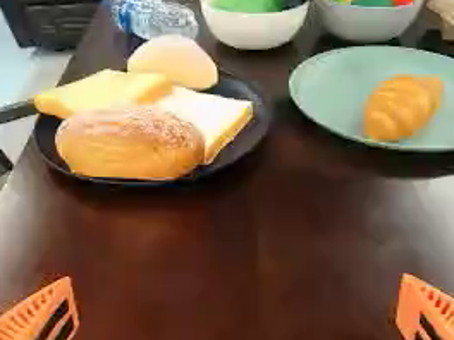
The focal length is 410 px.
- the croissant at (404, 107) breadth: 7.5 centimetres.
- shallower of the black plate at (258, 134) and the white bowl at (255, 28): The black plate.
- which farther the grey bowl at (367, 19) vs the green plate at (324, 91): The grey bowl.
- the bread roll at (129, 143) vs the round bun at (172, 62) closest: The bread roll.
